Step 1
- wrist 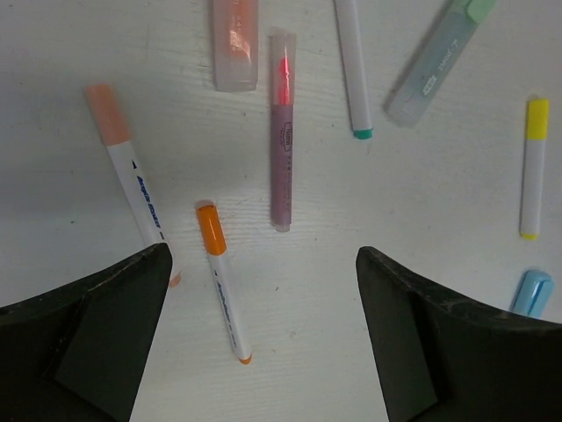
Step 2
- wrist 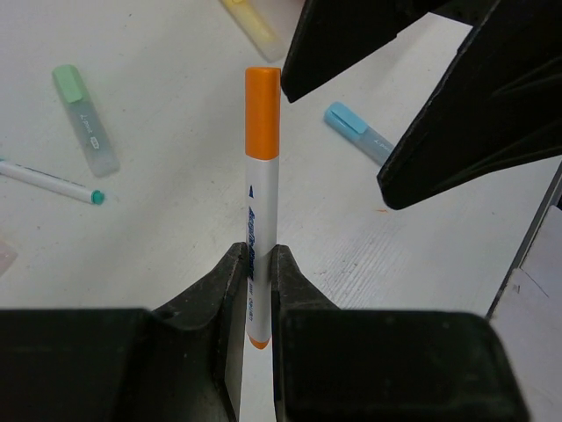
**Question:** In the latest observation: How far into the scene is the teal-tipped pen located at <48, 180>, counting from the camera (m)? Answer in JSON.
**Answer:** {"estimate_m": 0.306}

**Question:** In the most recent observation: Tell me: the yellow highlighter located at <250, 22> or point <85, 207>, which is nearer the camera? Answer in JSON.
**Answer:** {"estimate": "point <85, 207>"}

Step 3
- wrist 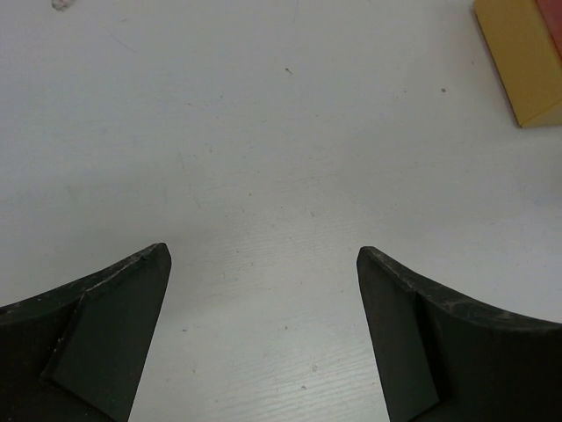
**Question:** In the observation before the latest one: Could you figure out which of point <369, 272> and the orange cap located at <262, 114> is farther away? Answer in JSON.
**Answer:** {"estimate": "point <369, 272>"}

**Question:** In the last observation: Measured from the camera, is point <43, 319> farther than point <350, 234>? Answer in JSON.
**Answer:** {"estimate": false}

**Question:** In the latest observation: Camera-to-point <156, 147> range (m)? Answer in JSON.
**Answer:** {"estimate_m": 0.356}

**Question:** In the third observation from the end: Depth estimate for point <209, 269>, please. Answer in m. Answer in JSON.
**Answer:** {"estimate_m": 0.230}

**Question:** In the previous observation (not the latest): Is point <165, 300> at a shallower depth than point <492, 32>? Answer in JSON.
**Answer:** {"estimate": false}

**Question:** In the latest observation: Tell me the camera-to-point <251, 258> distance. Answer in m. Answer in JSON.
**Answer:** {"estimate_m": 0.342}

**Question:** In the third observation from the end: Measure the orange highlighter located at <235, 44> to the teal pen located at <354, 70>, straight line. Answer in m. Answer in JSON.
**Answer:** {"estimate_m": 0.076}

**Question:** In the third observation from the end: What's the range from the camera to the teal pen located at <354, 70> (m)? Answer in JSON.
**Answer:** {"estimate_m": 0.212}

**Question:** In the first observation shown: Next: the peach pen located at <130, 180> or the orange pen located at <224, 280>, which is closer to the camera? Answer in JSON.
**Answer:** {"estimate": "peach pen"}

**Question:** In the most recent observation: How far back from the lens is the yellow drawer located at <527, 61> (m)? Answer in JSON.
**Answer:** {"estimate_m": 0.420}

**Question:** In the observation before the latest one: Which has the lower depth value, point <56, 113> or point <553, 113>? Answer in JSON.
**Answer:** {"estimate": "point <553, 113>"}

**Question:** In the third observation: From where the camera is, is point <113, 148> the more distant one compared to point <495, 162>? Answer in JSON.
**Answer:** {"estimate": false}

